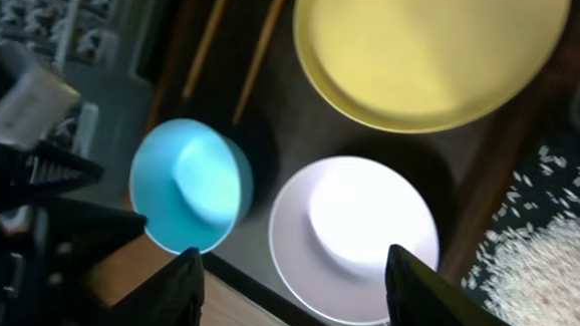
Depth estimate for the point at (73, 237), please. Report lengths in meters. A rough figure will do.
0.19
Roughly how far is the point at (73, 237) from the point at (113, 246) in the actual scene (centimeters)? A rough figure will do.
3
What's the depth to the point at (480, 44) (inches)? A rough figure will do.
9
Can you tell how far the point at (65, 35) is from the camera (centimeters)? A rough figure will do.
27
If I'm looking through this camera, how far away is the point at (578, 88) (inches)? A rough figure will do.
9
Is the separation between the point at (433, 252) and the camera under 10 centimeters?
No
